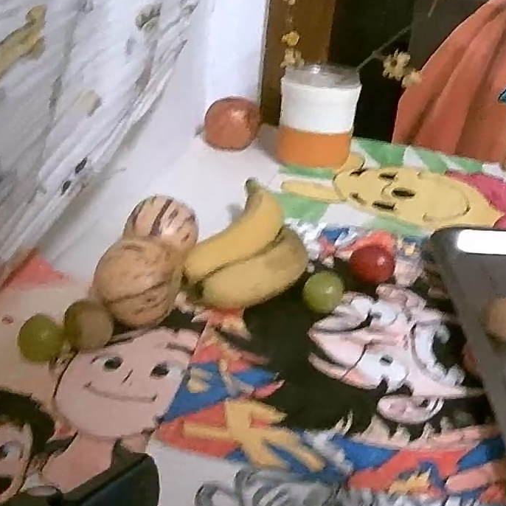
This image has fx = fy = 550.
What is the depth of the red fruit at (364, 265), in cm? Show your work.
Real span: about 3.2 cm
Edge pixels: (349, 265), (394, 265)
Span in the image = 394 - 349 = 45 px
Distance = focal length * real span / span in the image = 550 * 3.2 / 45 = 39.1 cm
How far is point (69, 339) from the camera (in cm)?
27.7
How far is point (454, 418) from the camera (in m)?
0.286
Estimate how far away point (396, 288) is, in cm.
38.7
